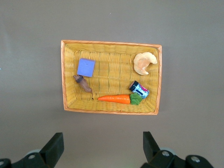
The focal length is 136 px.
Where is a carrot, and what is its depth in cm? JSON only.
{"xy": [115, 98], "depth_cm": 59.1}
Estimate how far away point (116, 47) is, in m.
0.539
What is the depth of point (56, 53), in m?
0.588
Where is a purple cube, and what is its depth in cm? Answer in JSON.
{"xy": [86, 67], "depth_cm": 53.1}
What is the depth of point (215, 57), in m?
0.590
